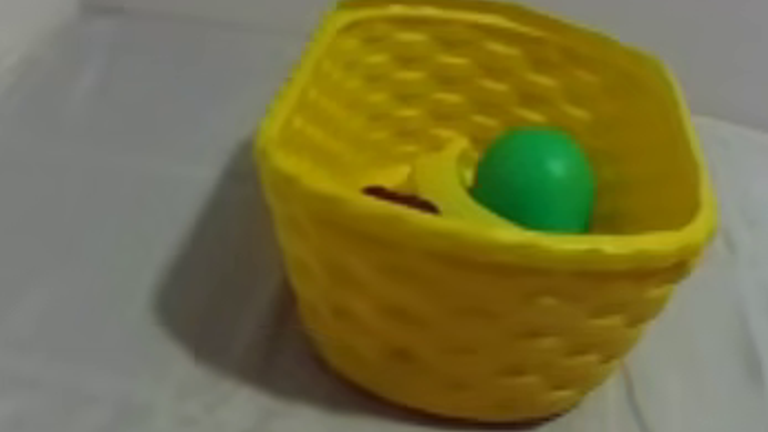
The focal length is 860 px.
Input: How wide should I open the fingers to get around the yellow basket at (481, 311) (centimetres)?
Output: I'd estimate 18.4 cm.
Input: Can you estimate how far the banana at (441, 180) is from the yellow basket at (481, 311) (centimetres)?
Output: It's about 15.4 cm.
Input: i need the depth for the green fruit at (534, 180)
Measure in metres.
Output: About 0.439 m.
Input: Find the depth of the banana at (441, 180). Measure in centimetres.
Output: It's 45.8 cm away.
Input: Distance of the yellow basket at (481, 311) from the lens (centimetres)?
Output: Around 32.2 cm.
